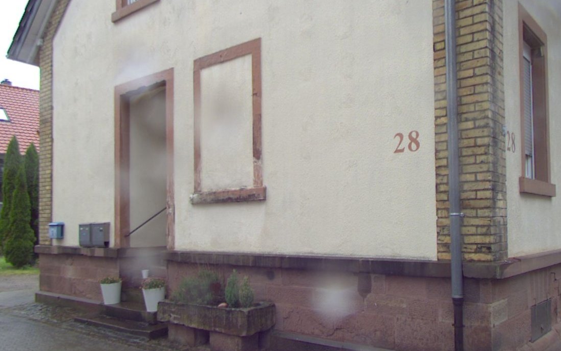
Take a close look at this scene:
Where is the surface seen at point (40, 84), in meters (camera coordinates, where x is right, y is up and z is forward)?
(-5.07, 1.84, 10.78)

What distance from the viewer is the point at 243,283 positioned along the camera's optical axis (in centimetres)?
629

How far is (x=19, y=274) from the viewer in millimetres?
15434

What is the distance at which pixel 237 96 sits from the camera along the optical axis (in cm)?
701

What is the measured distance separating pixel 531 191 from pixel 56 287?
8.67 meters

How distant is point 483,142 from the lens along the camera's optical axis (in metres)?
4.78

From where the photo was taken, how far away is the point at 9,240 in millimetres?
16757

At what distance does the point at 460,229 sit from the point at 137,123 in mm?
6254

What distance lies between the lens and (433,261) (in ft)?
16.3

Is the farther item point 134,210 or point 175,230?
point 134,210

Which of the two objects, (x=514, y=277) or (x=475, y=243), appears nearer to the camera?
(x=475, y=243)

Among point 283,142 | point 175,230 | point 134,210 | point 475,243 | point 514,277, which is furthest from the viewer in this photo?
point 134,210

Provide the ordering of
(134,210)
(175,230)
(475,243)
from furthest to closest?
(134,210)
(175,230)
(475,243)

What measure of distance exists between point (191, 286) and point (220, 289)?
0.45 metres

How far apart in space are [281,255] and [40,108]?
718 centimetres

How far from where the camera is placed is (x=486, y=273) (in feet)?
15.1

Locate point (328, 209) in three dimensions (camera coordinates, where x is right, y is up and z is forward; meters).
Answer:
(0.56, -0.38, 5.93)

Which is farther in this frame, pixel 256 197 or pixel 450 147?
pixel 256 197

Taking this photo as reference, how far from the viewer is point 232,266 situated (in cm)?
683

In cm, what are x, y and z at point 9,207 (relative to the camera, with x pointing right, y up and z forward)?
(-922, -105, 1711)

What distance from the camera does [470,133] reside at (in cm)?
486

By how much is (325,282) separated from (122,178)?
4532mm

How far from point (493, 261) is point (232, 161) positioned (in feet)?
12.0
